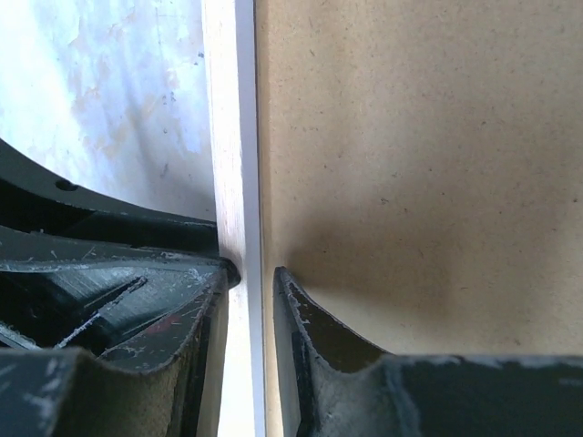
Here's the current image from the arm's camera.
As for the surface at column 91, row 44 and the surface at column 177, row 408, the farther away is the surface at column 91, row 44.
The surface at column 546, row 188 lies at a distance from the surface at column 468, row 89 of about 29 mm.
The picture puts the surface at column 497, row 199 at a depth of 103 mm.
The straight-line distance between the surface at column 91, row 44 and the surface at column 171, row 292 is 148 mm.
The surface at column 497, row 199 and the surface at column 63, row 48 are 244 mm apart.
